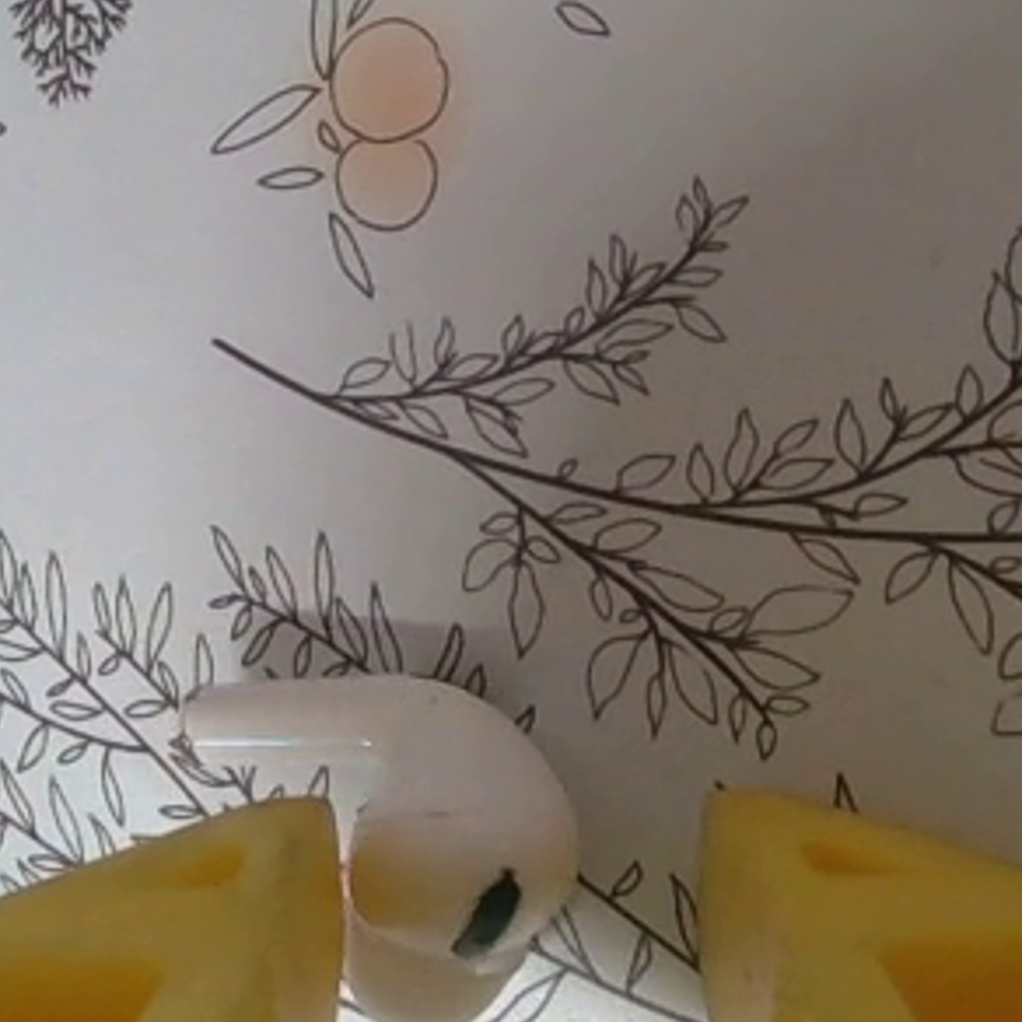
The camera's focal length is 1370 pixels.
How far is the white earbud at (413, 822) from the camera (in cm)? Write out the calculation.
Real span ~ 2.5 cm
Edges: (322, 680), (511, 975)
Span in the image = sqrt((511 - 322)**2 + (975 - 680)**2) = 350 px
Distance from the camera = focal length * real span / span in the image = 1370 * 2.5 / 350 = 9.8 cm
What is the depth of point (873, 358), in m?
0.09
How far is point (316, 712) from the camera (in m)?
0.10
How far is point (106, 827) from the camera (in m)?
0.12
